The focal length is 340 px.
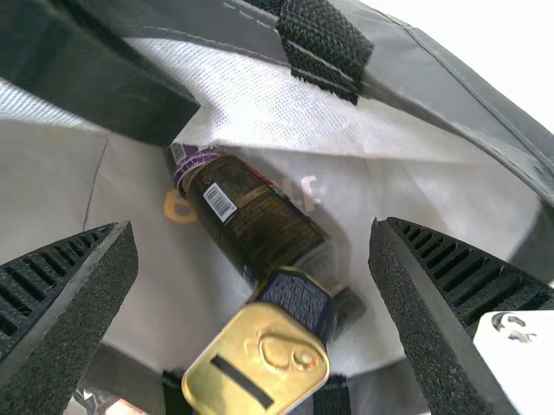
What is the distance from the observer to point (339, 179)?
0.321 metres

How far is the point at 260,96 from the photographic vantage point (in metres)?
0.128

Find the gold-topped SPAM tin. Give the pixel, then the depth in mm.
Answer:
(251, 359), 185 mm

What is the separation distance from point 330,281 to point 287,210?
0.059 m

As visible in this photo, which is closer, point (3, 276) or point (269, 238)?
point (3, 276)

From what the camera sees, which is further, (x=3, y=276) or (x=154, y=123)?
(x=154, y=123)

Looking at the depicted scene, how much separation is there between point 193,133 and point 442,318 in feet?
0.356

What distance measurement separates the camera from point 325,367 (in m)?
0.178

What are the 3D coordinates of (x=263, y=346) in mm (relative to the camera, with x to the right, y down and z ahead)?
(-8, 75, 182)

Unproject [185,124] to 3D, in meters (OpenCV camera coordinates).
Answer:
(-0.035, -0.031, 0.129)

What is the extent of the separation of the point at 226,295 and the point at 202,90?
0.192 meters

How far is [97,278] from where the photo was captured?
0.088 m

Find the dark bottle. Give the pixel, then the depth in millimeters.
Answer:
(260, 212), 248 millimeters

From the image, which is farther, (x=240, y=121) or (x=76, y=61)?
(x=240, y=121)

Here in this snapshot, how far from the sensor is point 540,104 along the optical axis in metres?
0.277

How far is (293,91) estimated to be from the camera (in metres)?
0.126

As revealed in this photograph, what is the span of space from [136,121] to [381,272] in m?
0.093

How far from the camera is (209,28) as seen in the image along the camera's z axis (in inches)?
4.40

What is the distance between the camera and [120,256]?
0.104 meters
